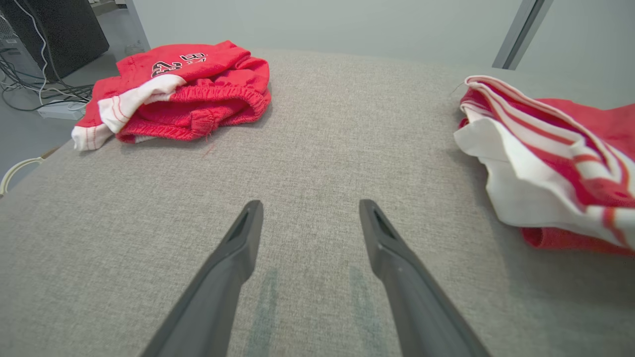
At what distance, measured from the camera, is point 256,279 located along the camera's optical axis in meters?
0.135

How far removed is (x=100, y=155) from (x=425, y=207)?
268 millimetres

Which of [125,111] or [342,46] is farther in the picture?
[342,46]

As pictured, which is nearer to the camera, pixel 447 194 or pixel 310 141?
pixel 447 194

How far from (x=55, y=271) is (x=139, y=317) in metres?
0.072

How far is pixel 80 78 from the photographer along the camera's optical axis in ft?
3.876

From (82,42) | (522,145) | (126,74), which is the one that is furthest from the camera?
(82,42)

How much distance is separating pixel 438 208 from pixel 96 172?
263 millimetres

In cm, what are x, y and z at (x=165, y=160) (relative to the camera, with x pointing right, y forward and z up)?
(-12.4, 19.6, 2.5)

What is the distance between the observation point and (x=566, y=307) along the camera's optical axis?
0.125m

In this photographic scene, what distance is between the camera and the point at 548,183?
128mm

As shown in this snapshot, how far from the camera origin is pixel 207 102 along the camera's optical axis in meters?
0.210

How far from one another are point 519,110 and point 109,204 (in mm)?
308

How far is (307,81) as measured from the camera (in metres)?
0.288

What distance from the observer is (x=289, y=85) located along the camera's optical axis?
280 millimetres

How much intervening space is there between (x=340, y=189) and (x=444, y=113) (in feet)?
0.481

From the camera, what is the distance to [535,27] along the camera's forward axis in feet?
1.770

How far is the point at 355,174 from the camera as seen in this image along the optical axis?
18.1cm

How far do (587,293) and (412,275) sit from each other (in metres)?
0.144

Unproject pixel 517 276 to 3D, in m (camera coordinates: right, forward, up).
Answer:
(0.114, 0.134, -0.049)

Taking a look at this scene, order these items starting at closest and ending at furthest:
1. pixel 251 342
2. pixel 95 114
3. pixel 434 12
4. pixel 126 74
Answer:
pixel 251 342 → pixel 95 114 → pixel 126 74 → pixel 434 12

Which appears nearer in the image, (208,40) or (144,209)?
(144,209)

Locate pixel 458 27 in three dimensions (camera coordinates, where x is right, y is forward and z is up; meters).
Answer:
(0.336, 0.564, 0.393)
